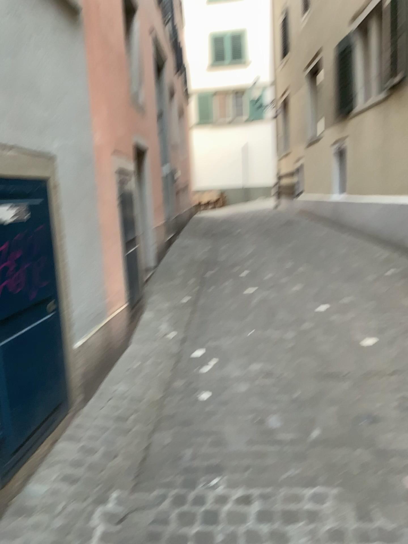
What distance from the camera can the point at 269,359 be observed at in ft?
10.8

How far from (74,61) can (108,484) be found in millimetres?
2314

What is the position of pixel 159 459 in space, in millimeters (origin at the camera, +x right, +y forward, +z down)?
(-226, 2264, 937)

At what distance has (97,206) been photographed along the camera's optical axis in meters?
3.02

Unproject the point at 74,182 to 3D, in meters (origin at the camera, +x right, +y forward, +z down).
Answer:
(-0.76, 2.66, -0.51)

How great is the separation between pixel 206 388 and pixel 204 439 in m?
0.56

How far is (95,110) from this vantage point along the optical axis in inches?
117

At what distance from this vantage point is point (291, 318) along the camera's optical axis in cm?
409

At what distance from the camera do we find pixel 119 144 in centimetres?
371

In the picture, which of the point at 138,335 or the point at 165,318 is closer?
the point at 138,335

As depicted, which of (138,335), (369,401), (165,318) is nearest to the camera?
(369,401)

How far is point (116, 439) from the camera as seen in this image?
240 cm

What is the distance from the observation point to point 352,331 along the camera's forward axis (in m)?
3.70

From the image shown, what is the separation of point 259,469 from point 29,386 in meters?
1.13

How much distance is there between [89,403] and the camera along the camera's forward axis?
2693 millimetres

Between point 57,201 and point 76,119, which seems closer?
point 57,201

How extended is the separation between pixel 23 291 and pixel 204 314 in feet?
8.18

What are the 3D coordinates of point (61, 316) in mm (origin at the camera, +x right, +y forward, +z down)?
(-761, 2422, 246)

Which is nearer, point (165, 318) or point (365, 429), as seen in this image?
point (365, 429)

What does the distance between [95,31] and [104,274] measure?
1607mm

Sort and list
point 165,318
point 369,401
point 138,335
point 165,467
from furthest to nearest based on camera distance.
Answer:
point 165,318 → point 138,335 → point 369,401 → point 165,467

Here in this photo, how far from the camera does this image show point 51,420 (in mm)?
2273

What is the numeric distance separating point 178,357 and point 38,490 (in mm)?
1561
